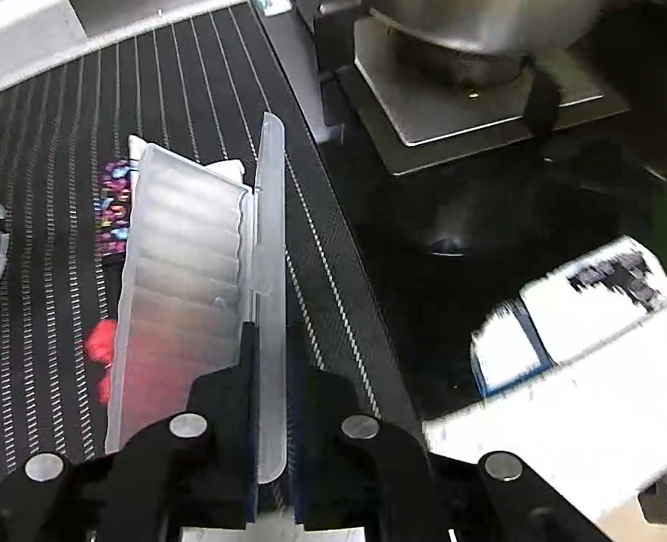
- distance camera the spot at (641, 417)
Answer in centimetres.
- 22.4 cm
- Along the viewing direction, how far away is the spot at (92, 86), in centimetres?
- 36.3 cm
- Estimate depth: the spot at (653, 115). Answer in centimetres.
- 31.3 cm
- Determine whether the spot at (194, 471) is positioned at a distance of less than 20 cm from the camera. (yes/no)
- yes
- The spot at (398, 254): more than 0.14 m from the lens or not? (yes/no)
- yes
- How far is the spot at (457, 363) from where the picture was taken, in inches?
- 9.6 in
